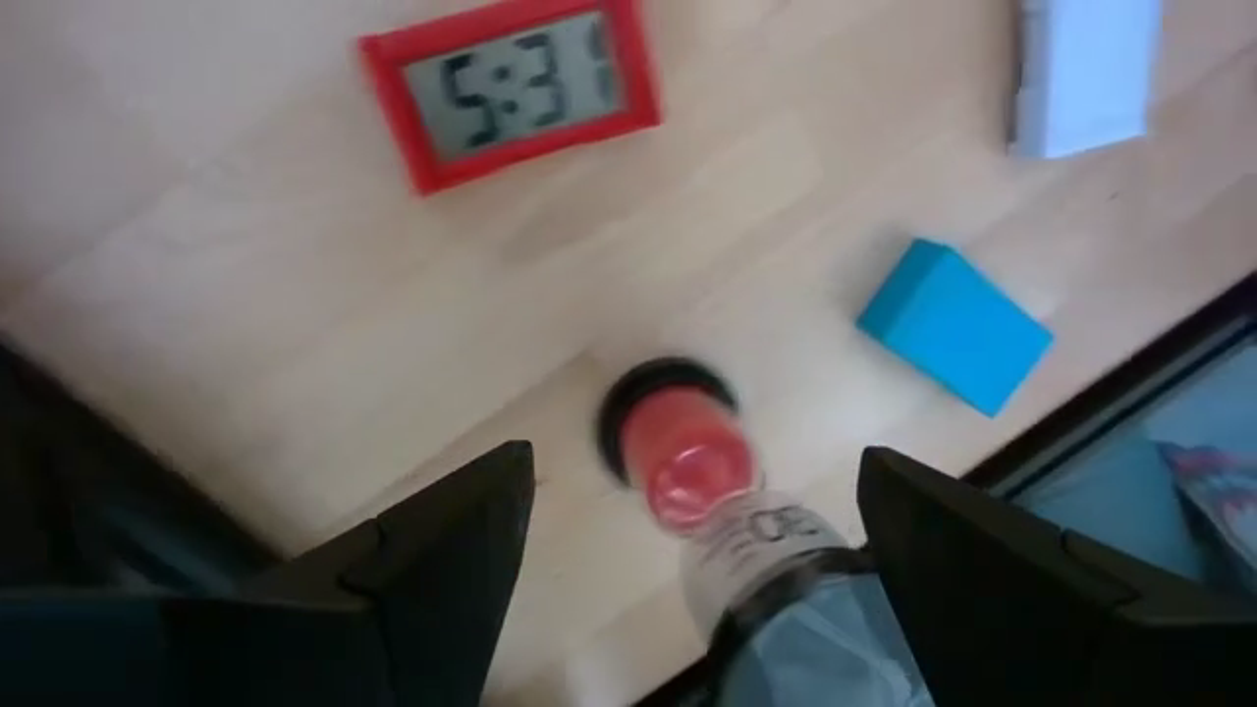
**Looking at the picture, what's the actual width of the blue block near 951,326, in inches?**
My estimate is 1.4 in.

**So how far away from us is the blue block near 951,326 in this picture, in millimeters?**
Maybe 202 mm.

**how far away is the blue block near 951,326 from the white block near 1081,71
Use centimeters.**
That's roughly 8.0 cm.

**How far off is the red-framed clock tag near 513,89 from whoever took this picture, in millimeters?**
Estimated at 146 mm.

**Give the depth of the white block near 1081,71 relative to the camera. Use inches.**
Depth: 7.1 in.

